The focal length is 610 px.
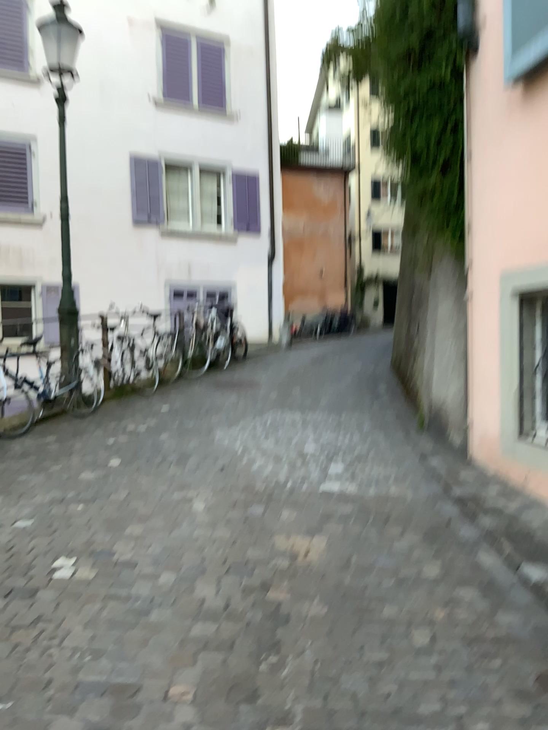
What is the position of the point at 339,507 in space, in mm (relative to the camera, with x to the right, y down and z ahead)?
(404, 911, 3689)

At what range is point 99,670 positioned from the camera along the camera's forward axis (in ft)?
6.85

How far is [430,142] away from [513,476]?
2561 mm

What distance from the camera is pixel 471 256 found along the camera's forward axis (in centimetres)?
423

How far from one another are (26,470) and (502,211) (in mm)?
3680

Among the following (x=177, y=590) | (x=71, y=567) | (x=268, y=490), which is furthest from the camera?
(x=268, y=490)

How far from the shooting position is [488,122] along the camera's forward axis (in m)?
4.00

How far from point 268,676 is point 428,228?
11.8 feet

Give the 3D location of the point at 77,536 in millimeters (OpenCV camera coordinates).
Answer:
(-1027, 941, 3203)

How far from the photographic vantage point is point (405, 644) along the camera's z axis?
229 centimetres

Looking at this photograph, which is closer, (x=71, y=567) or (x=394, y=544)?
(x=71, y=567)

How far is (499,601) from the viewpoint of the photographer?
2.62 meters

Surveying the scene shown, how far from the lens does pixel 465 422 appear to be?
4496 mm

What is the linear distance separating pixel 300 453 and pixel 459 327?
1.57 meters

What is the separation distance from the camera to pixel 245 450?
4.88 m

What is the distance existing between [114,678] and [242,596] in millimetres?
700

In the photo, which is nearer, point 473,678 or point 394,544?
point 473,678

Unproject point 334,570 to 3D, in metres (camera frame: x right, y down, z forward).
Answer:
(0.29, 1.01, 2.88)

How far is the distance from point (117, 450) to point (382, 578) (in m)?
2.73

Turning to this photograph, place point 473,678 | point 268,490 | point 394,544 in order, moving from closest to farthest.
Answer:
point 473,678
point 394,544
point 268,490

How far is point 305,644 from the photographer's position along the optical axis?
2.28 meters

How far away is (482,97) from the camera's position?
4105 mm
